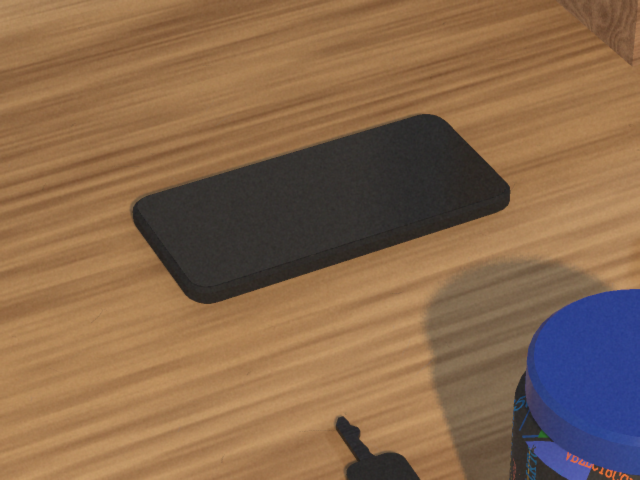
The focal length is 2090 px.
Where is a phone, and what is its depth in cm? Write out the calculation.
Position in the image: (318, 207)
Endpoints: (158, 256), (483, 159)
Apparent size = √((483 − 158)² + (256 − 159)²) = 339 px
Physical size ≈ 14.3 cm
Distance = focal length × physical size ÷ apparent size = 2090 × 14.3 ÷ 339 = 88.2 cm
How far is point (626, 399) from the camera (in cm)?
61.0
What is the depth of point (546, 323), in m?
0.637
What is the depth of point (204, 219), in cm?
82.8
